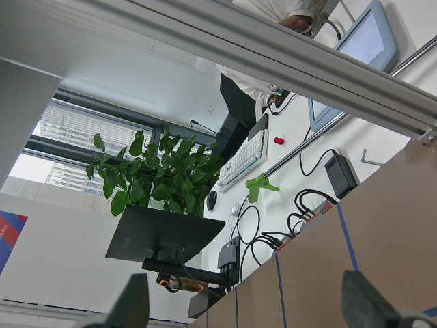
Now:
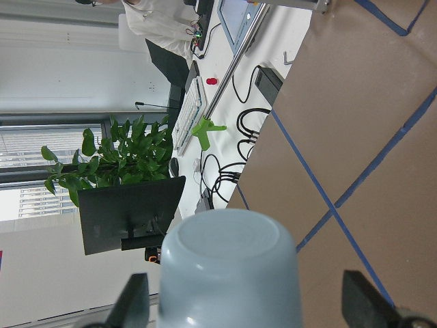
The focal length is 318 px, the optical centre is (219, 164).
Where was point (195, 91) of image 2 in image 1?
[258, 143]
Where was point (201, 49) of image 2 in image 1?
[277, 106]
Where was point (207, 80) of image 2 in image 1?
[275, 138]
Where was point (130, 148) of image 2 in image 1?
[172, 161]
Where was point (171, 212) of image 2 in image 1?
[199, 248]
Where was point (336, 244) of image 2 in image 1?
out of view
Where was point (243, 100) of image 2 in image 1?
[305, 173]
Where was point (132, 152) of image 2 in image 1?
[173, 165]
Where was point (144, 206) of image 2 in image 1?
[177, 235]
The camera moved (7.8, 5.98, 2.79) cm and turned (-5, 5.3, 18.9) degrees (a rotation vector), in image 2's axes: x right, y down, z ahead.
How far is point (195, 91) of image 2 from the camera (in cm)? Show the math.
Match in image 1: (258, 143)
Lens distortion: small
With the camera's turn undone = (258, 143) rotated by (5, -5.3, -18.9) degrees = (216, 109)
Shift in x = 216 - 195 = 21 px
Pixels from centre = 216 - 219 = -3 px
Depth = (focal length * move right - pixels from centre * move ahead) / shift = (318 * 7.8 - (-3) * 2.79) / 21 = (2480.4 - (-8.37)) / 21 = 2488.77 / 21 = 118.5 cm
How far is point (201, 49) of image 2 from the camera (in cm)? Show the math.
Match in image 1: (277, 106)
Lens distortion: small
With the camera's turn undone = (277, 106) rotated by (5, -5.3, -18.9) degrees = (222, 67)
Shift in x = 222 - 201 = 21 px
Pixels from centre = 222 - 219 = 3 px
Depth = (focal length * move right - pixels from centre * move ahead) / shift = (318 * 7.8 - 3 * 2.79) / 21 = (2480.4 - 8.37) / 21 = 2472.03 / 21 = 117.7 cm
